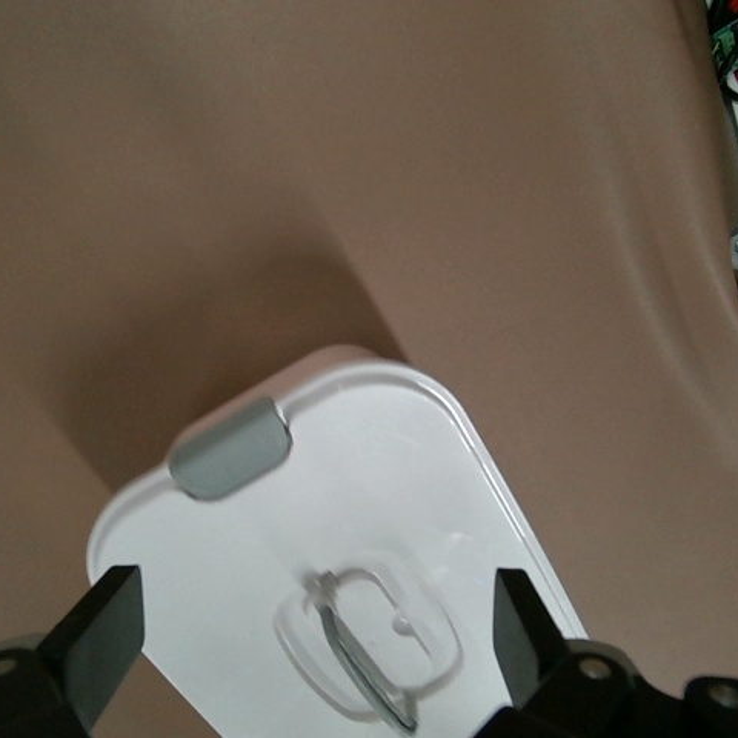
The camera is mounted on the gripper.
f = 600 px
Up/down to aim the fingers at the grey handle at [362, 669] (camera frame): down
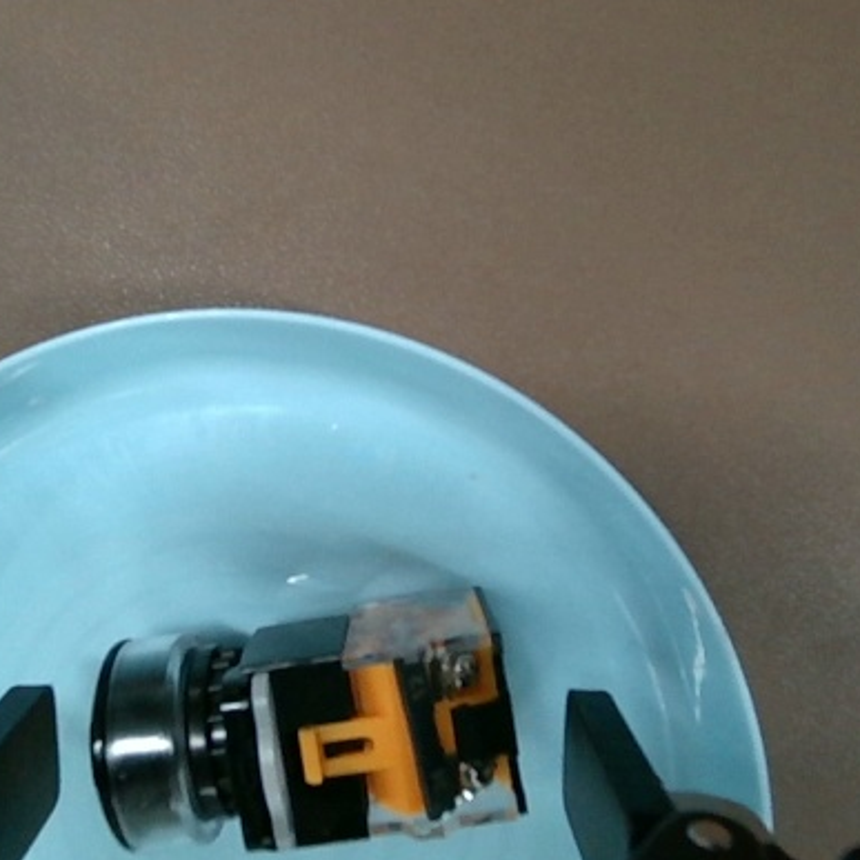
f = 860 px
Up/down to aim the fingers at the light blue plate at [216, 467] (camera frame): up
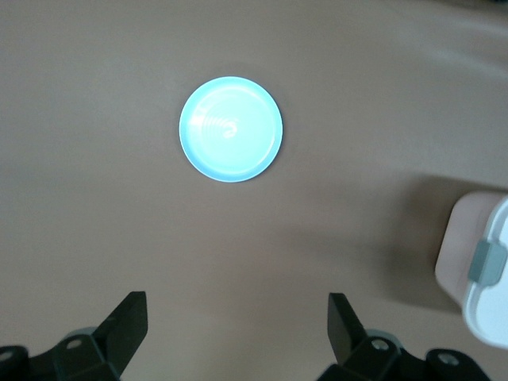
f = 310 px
Up/down to aim the fingers at the light blue plate at [230, 119] (camera frame): up
